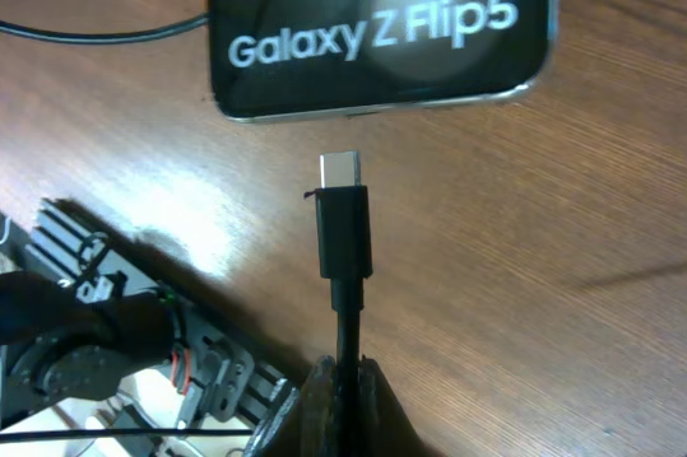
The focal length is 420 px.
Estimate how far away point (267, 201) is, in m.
0.35
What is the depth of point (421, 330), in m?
0.31
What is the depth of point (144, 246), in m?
0.41
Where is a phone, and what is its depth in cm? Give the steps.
Position in the image: (315, 57)
Opposite edges: (210, 60), (547, 60)
Size in the image = 547 - 210 = 337 px
True size ≈ 6.8 cm
Depth = focal length × true size / size in the image = 420 × 6.8 / 337 = 8.5 cm
